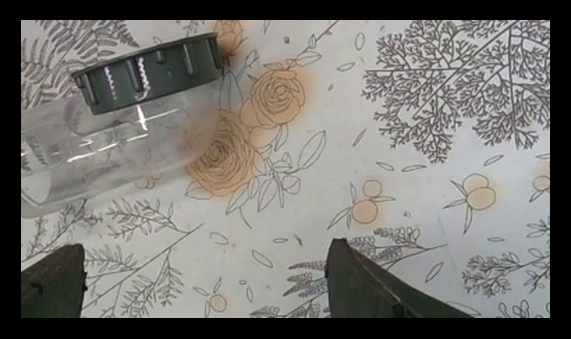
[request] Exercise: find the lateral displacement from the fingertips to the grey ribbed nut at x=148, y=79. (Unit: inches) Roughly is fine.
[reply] left by 1 inch
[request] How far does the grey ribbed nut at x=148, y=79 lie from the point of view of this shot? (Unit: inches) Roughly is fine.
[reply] about 9 inches
